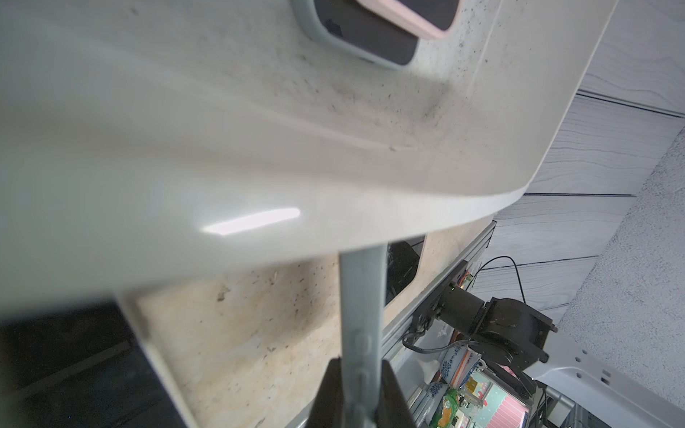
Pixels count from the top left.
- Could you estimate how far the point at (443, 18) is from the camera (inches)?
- Depth: 4.1 inches.
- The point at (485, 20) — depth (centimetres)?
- 16.2 centimetres from the camera.
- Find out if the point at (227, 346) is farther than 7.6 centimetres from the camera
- yes
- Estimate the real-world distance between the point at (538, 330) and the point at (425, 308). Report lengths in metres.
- My estimate is 0.148 metres.
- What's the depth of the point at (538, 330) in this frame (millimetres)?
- Close to 313 millimetres.
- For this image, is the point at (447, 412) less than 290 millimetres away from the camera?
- no
